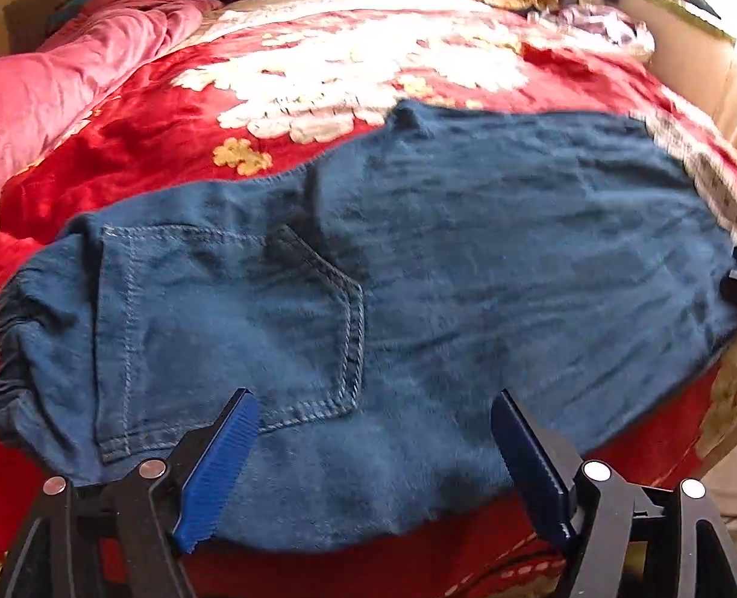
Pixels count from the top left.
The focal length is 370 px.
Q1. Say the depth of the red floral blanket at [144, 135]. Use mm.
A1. 263

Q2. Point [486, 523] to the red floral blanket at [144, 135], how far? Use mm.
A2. 367

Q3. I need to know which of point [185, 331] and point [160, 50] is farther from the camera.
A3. point [160, 50]

